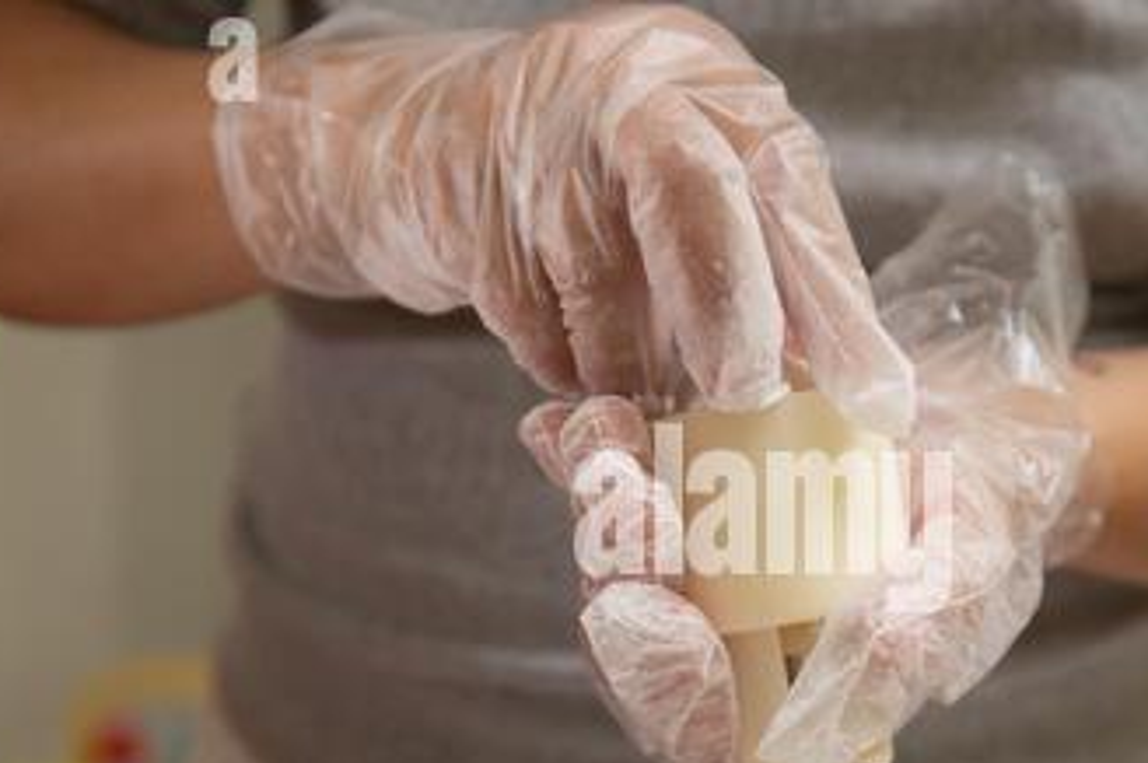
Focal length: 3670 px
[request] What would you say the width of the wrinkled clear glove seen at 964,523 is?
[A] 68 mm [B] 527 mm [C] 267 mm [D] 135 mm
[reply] D
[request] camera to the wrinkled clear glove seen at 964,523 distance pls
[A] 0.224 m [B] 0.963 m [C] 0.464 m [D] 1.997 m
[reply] B
